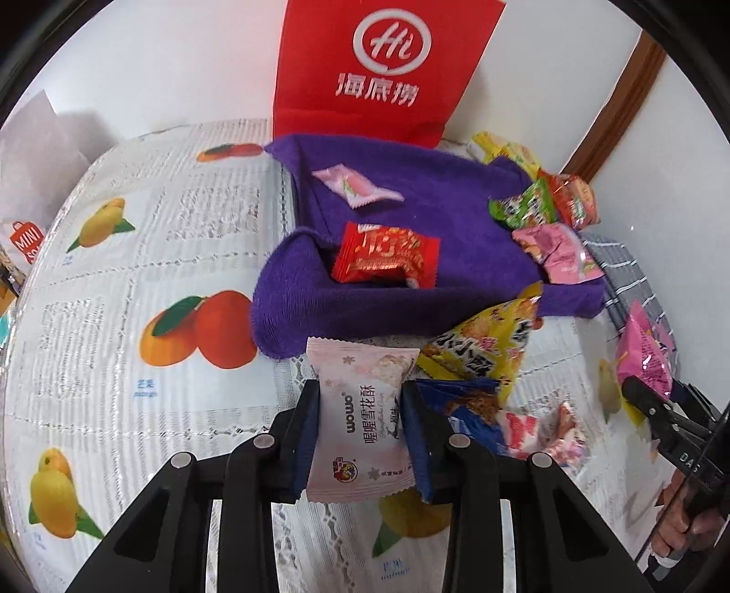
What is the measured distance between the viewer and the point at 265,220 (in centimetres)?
20.9

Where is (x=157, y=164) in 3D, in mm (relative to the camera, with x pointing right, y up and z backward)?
(-236, 178, -227)

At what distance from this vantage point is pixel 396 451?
0.103 meters

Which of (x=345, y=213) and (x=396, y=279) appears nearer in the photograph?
(x=396, y=279)

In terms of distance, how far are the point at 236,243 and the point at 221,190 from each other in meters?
0.079

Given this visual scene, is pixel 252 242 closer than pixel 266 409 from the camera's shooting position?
No

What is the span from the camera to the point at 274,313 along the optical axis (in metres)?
0.141

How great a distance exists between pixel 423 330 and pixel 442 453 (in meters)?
0.113

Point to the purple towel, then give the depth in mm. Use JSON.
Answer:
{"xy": [411, 292], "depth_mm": 157}

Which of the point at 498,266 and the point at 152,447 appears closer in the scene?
the point at 152,447

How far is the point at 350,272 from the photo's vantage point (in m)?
0.185

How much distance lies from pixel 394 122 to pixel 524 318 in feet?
0.929

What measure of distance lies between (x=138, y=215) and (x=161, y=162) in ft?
0.346

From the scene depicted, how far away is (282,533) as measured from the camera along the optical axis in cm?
10.6

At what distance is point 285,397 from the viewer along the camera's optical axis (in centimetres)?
14.5

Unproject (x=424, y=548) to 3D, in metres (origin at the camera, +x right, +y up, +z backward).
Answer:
(0.035, -0.127, -0.112)

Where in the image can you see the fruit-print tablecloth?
(114, 283)

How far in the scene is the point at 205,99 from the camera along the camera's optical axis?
0.266 meters

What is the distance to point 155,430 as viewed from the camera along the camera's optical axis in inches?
4.57

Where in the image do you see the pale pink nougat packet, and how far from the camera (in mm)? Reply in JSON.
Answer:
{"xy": [361, 406], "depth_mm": 110}
